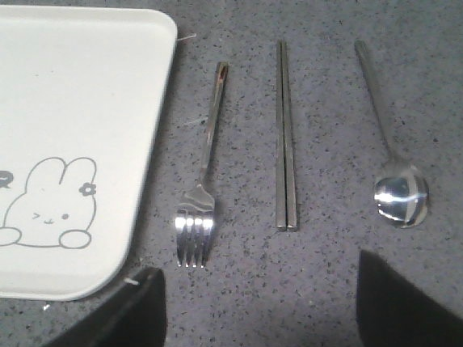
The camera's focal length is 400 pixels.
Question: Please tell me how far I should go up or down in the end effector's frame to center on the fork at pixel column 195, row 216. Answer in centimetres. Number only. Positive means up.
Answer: -4.4

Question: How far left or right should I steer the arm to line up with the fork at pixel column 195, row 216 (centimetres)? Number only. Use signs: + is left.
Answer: 4.5

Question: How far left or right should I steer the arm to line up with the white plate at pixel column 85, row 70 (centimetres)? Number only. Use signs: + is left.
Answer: 15.1

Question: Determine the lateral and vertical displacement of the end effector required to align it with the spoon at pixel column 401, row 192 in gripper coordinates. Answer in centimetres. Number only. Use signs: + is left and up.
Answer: -9.7, -3.2

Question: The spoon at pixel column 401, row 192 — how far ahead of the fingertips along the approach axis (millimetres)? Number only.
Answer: 162

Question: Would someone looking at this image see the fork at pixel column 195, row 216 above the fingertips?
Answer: Yes.

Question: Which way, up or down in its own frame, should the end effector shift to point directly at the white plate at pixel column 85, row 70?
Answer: up

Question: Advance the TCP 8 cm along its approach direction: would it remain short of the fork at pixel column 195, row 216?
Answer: Yes.

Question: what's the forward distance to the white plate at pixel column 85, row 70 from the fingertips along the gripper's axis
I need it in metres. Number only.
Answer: 0.255

